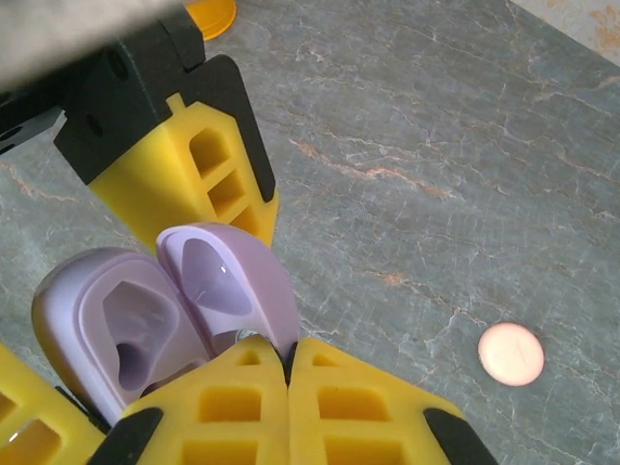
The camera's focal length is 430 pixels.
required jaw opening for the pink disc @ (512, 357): 4.9 centimetres
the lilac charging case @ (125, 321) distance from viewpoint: 8.0 centimetres
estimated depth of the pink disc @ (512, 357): 34.4 centimetres
